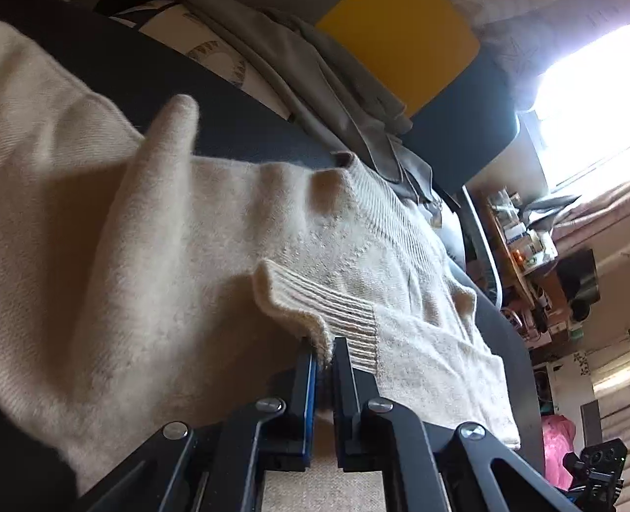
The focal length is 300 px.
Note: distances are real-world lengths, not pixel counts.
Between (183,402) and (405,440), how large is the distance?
0.299 ft

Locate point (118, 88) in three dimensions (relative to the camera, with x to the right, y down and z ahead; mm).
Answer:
(-129, -110, 143)

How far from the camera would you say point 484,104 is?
2.543ft

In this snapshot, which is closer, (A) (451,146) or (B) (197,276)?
(B) (197,276)

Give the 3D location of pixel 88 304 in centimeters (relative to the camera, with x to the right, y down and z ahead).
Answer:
(-8.2, 1.7, 8.5)

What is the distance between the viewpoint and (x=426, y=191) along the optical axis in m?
0.745

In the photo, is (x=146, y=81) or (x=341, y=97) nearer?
(x=146, y=81)

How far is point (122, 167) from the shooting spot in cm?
12.2

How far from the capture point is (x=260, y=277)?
0.142m

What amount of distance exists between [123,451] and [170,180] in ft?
0.371

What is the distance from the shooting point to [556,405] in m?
1.923

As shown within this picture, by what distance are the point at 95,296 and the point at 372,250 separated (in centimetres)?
20.5

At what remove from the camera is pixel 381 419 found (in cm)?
7.5

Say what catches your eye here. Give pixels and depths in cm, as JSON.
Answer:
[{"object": "cream sweater", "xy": [85, 237], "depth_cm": 9.8}]

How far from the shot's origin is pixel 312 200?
22.0 centimetres

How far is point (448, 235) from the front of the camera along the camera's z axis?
2.706ft

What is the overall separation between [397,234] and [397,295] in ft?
0.253

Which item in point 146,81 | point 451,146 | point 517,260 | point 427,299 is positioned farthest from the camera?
point 517,260
